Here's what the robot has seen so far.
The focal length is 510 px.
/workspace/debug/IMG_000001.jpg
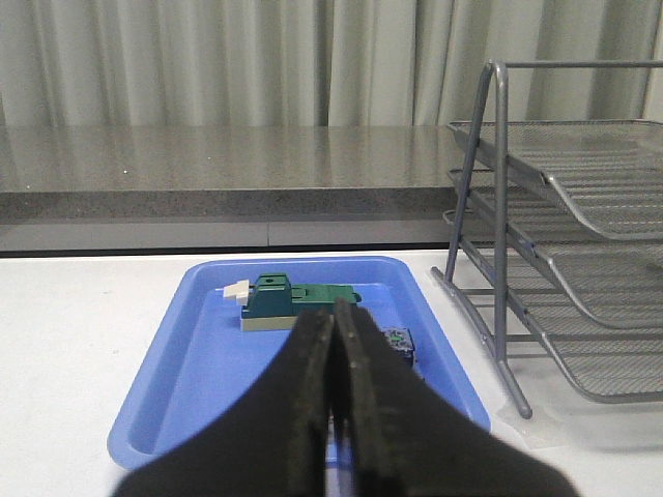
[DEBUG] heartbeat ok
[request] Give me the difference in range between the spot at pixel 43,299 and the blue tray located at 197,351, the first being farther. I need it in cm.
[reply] Depth-wise, the spot at pixel 43,299 exceeds the blue tray located at 197,351 by 10.6 cm.
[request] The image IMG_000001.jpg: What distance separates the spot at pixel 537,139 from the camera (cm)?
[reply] Looking through the camera, the spot at pixel 537,139 is about 64.8 cm away.
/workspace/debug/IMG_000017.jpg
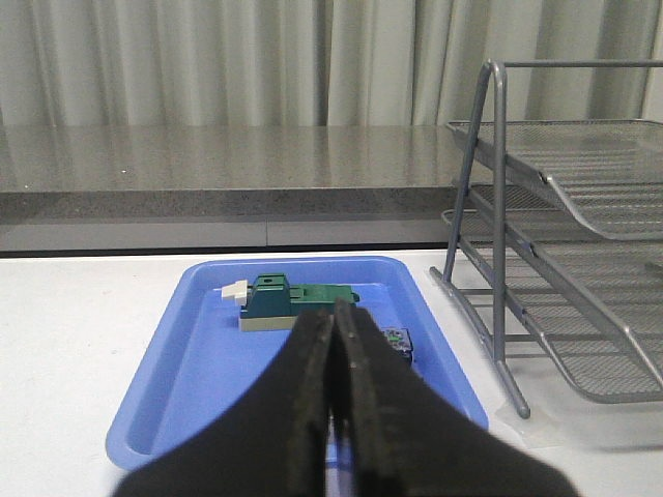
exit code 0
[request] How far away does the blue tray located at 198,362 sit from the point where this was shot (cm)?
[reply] The blue tray located at 198,362 appears at a camera distance of 47.1 cm.
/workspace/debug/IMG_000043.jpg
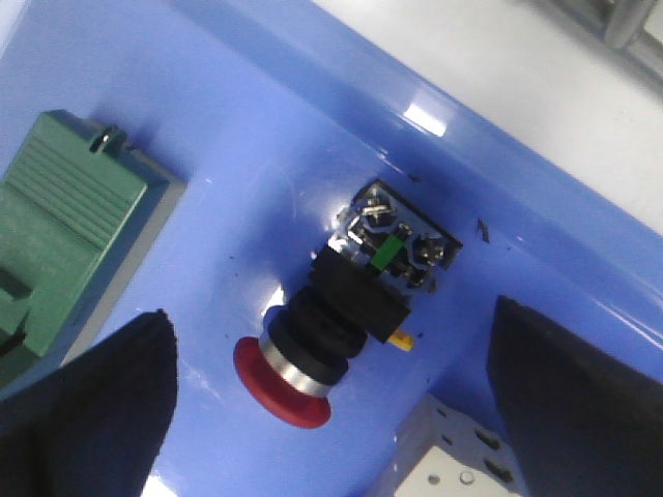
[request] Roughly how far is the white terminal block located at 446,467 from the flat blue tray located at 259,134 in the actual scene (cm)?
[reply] Measured point to point, the white terminal block located at 446,467 and the flat blue tray located at 259,134 are 12.6 cm apart.
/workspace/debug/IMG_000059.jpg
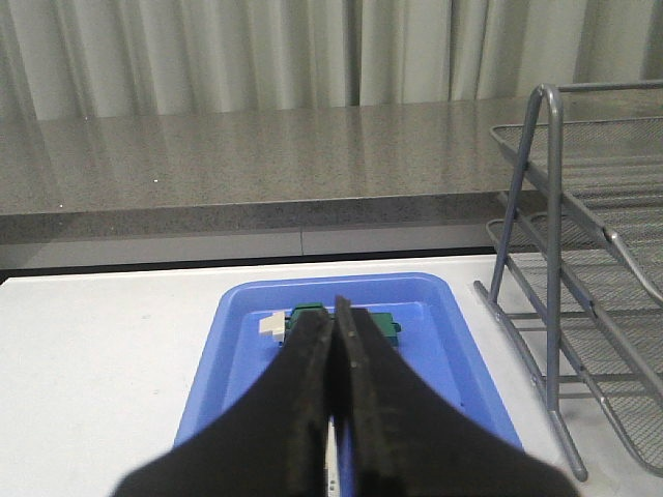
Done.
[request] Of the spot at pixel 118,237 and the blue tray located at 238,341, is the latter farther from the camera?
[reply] no
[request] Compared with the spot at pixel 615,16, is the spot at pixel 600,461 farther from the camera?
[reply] no
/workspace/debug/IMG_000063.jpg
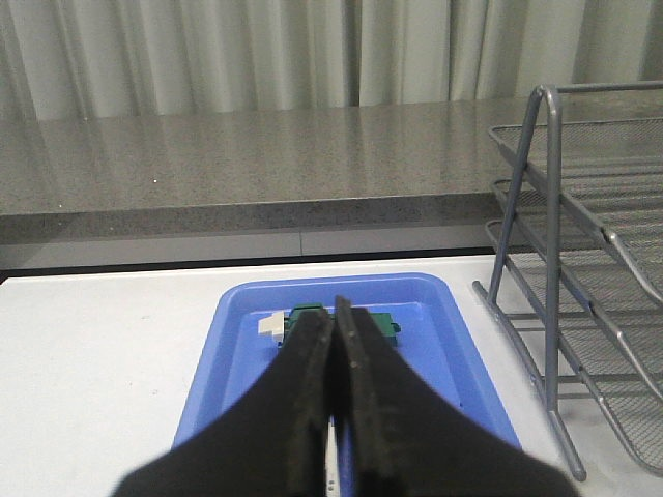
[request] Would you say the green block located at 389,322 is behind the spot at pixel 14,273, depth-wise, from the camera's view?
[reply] no
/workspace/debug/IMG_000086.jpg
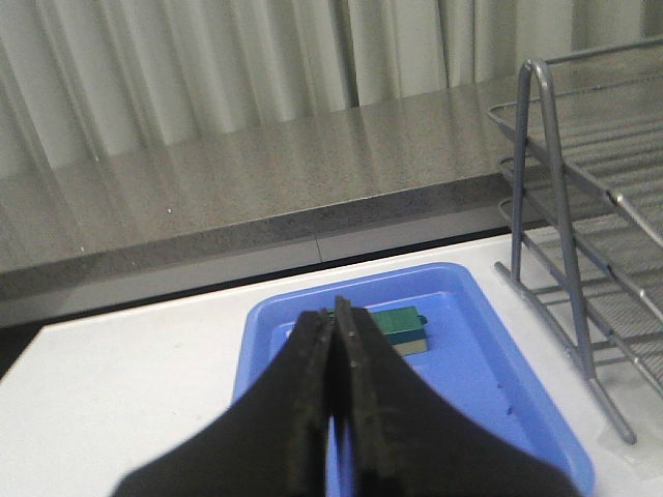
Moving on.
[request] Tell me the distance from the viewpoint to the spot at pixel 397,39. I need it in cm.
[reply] Along the camera's viewing axis, the spot at pixel 397,39 is 120.6 cm out.
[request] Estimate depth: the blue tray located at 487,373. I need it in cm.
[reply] In camera coordinates, the blue tray located at 487,373 has a depth of 46.9 cm.
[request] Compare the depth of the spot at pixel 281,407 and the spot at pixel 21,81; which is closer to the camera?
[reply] Of the two, the spot at pixel 281,407 and the spot at pixel 21,81, the one nearest the camera is the spot at pixel 281,407.
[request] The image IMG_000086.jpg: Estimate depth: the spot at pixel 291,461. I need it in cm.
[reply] The spot at pixel 291,461 lies at roughly 6.3 cm from the camera.
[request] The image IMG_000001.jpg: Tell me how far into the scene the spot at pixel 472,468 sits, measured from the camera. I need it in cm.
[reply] The z-distance from the camera to the spot at pixel 472,468 is 6.0 cm.
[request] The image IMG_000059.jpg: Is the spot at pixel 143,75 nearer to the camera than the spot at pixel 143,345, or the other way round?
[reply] Of the spot at pixel 143,345 and the spot at pixel 143,75, nearest the camera position is the spot at pixel 143,345.
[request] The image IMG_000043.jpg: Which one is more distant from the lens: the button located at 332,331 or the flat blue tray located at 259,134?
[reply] When the button located at 332,331 and the flat blue tray located at 259,134 are compared by camera distance, the farther is the flat blue tray.
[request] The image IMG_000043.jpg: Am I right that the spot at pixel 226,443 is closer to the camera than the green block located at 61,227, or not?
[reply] no
